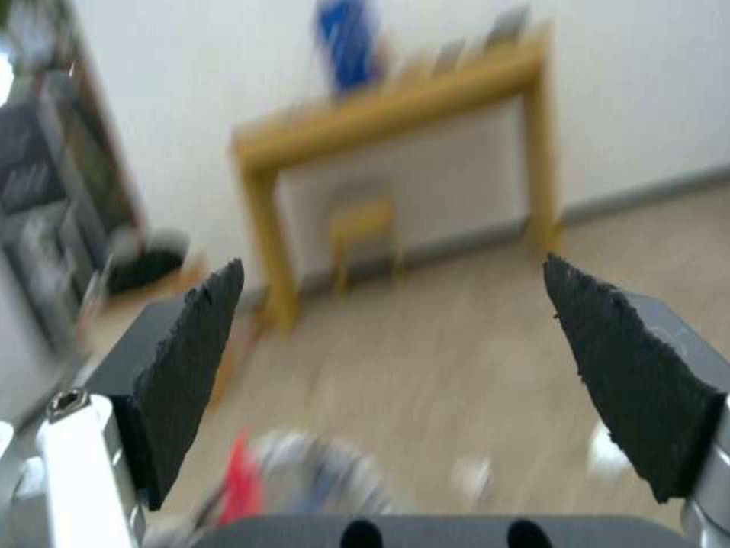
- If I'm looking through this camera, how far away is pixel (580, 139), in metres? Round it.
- 1.9 m
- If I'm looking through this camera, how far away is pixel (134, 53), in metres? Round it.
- 2.0 m
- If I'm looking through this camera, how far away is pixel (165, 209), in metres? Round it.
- 2.2 m
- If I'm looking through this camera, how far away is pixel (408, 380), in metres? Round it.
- 1.4 m
